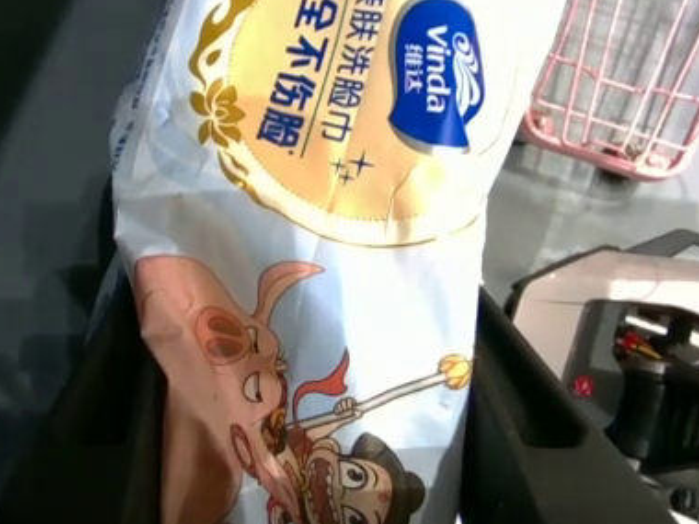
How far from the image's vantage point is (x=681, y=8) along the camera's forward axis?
50.89 inches

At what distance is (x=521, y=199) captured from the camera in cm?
117.0

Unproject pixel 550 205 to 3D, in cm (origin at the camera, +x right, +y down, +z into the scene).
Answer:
(35.7, -10.1, 117.5)

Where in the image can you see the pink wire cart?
(661, 41)

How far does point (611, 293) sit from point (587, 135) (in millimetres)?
390

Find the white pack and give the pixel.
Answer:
(308, 225)

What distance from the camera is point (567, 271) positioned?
0.97m

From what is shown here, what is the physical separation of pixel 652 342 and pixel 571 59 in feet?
1.81

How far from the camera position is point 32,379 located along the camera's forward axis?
0.622 ft

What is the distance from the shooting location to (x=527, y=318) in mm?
976

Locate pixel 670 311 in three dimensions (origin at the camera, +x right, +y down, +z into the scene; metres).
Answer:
(0.461, 0.075, 0.965)

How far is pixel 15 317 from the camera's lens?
0.636 feet

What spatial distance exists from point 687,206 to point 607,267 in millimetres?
380

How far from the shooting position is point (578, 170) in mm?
1195

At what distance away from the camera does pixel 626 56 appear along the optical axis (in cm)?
125.4
